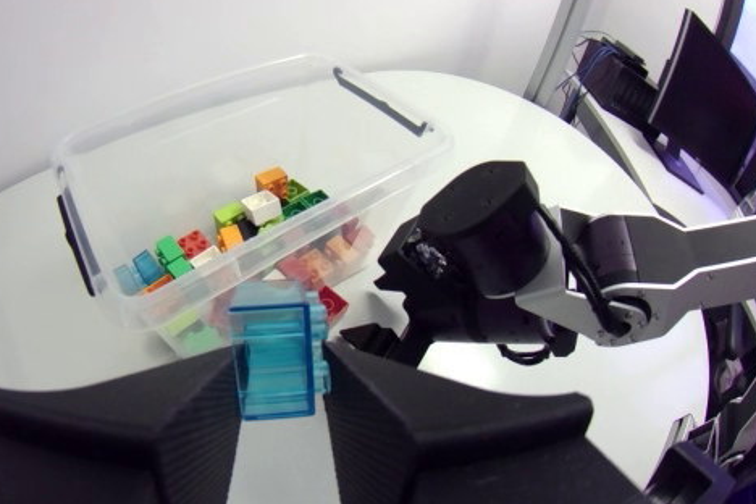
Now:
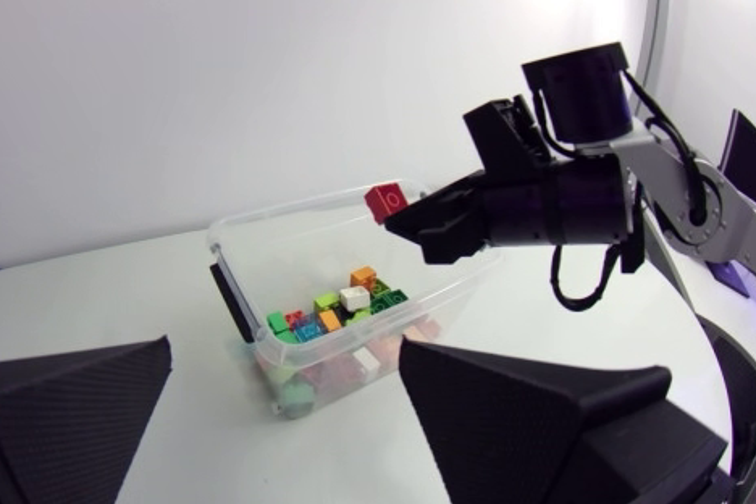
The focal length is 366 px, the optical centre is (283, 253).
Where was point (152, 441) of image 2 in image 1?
hidden
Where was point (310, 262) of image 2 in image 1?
[200, 169]
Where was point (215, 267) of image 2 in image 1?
[60, 199]
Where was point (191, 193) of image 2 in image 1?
[66, 115]
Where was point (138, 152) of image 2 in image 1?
out of view
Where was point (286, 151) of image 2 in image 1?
[170, 46]
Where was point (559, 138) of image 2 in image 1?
moved
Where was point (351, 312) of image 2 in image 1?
[258, 226]
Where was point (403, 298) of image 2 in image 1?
[324, 199]
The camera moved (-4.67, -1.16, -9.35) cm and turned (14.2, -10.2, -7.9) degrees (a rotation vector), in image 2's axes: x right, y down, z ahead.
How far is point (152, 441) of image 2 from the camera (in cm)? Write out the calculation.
Same point in image 1: hidden, so can't triangulate
Depth by eye ≈ 35.7 cm
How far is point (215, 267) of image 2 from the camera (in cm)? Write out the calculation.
Same point in image 1: (60, 199)
Lens distortion: too large to triangulate
Depth by eye ≈ 35.2 cm
